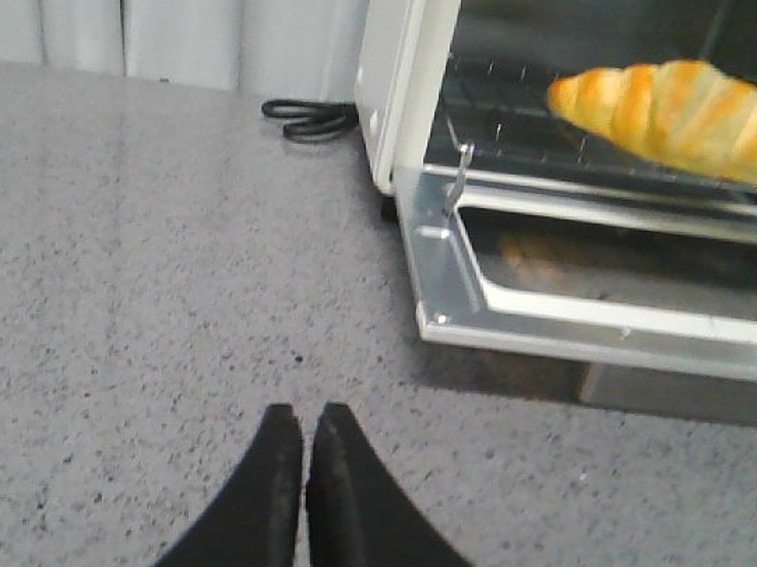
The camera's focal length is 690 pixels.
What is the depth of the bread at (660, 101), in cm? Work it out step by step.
Real span ≈ 5.4 cm
Edge pixels: (646, 159), (671, 61)
Span in the image = sqrt((671 - 646)^2 + (159 - 61)^2) = 101 px
Depth = focal length * real span / span in the image = 690 * 5.4 / 101 = 36.9 cm
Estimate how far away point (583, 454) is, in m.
0.27
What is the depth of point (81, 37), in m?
0.64
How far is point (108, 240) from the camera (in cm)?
37.4
